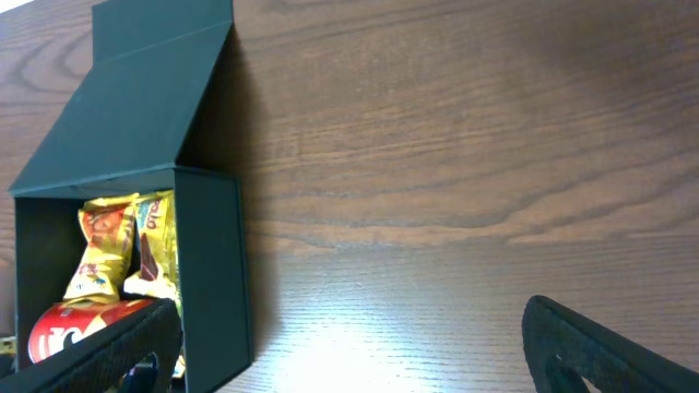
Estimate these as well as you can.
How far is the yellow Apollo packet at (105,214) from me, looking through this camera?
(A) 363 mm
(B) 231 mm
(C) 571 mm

A

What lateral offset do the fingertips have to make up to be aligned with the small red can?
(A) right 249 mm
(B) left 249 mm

B

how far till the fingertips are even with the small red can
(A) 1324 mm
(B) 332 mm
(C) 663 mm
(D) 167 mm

D

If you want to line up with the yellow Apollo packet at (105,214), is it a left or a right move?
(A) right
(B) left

B

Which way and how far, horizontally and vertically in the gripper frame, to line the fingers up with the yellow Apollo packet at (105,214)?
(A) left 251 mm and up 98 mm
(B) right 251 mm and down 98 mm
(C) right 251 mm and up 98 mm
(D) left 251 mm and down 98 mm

D

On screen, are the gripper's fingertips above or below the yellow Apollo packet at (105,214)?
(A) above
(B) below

B

